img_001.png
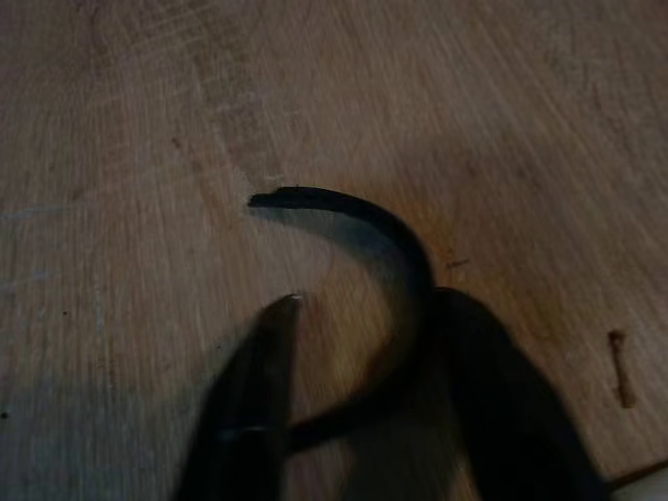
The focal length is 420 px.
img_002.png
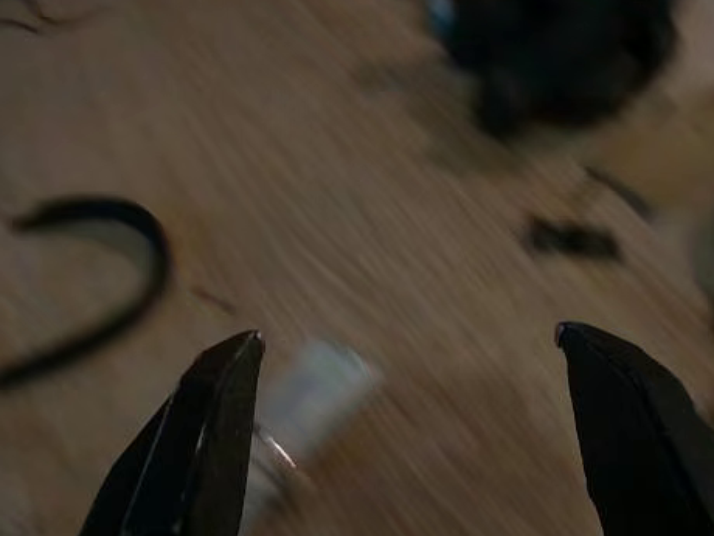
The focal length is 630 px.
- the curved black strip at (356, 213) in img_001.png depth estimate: 117 millimetres.
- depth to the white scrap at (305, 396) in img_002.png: 184 millimetres.
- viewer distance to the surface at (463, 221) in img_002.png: 234 millimetres.
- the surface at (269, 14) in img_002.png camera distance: 347 millimetres.
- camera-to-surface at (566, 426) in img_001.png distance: 70 millimetres.
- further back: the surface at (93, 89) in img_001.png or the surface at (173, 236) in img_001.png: The surface at (93, 89) in img_001.png.
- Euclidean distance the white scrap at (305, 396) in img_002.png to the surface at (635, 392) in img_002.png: 116 millimetres.
